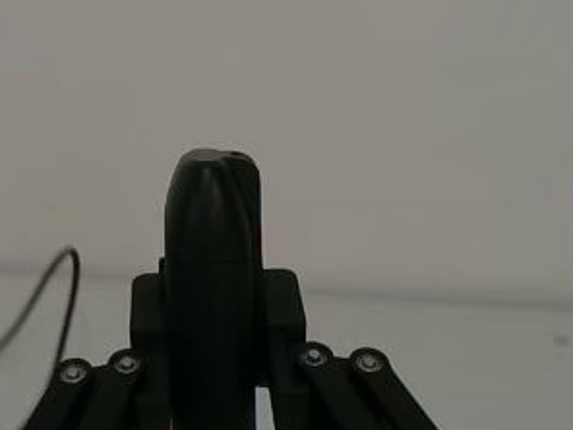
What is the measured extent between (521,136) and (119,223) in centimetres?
30.8

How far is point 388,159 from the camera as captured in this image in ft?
1.865

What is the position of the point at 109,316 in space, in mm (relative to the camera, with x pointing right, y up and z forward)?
(-122, -70, 522)

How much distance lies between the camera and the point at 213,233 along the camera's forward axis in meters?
0.154

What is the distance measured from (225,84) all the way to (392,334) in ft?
0.674

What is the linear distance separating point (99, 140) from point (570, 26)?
0.339m

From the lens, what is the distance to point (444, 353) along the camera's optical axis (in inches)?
20.36

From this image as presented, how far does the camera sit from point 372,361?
0.153 meters

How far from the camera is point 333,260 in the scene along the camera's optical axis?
1.982ft

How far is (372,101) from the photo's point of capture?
0.545 meters

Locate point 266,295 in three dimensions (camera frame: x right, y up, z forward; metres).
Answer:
(-0.005, -0.017, 0.164)

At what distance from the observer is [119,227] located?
23.80 inches

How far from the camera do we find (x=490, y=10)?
0.510m

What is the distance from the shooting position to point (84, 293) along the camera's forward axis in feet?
1.795

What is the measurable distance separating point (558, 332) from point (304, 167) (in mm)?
202

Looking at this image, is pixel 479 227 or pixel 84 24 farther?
pixel 479 227

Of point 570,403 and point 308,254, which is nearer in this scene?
point 570,403

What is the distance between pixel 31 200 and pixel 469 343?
1.130 ft

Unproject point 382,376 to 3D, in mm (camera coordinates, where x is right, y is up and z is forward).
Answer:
(18, -30, 151)

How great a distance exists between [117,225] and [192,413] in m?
0.460

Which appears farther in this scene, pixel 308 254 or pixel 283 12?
pixel 308 254
